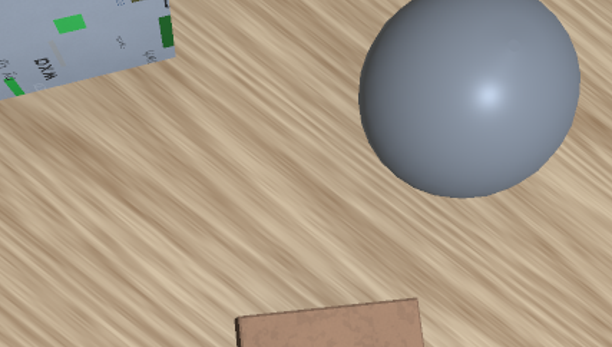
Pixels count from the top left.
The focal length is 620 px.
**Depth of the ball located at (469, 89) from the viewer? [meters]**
0.186 m.

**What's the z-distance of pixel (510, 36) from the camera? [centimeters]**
18.8 cm.

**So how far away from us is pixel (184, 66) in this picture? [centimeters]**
24.7 cm.

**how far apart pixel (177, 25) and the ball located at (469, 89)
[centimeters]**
12.2 cm.

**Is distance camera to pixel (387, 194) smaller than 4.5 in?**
No.

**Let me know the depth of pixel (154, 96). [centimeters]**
24.2 cm.

